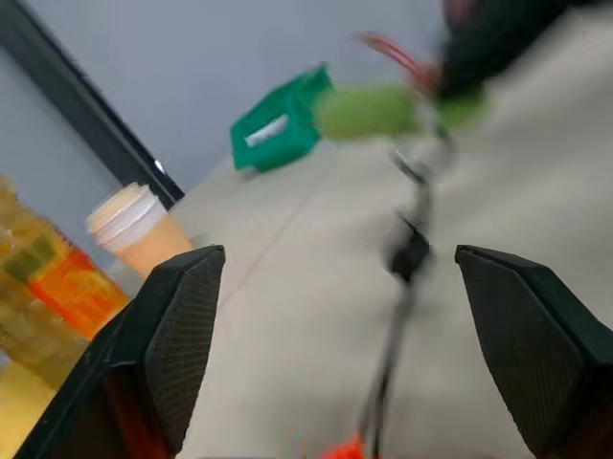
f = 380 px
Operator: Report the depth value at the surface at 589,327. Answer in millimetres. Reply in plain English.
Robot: It's about 63 mm away.
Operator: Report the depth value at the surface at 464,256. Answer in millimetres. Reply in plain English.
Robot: It's about 104 mm away.
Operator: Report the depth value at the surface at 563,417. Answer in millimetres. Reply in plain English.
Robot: It's about 63 mm away.
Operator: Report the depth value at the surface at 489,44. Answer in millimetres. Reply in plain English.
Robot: It's about 137 mm away.
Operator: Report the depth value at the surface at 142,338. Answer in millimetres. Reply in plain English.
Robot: It's about 61 mm away.
